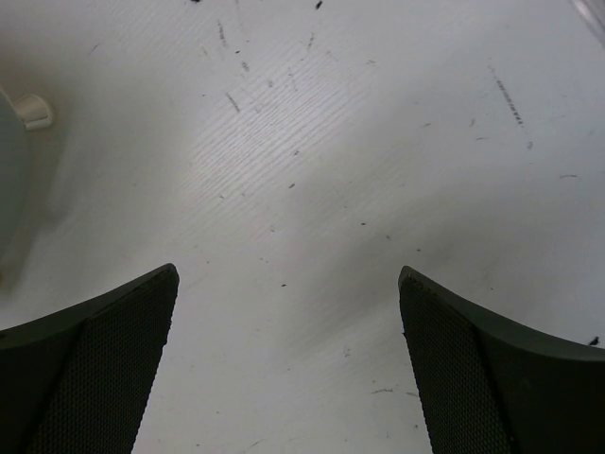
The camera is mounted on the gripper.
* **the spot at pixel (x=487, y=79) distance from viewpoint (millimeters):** 218
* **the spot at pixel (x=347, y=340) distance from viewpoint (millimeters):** 265
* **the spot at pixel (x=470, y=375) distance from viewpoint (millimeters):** 86
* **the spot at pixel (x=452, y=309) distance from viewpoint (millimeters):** 98
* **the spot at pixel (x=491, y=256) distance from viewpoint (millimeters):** 236
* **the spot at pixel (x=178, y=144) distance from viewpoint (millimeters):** 261
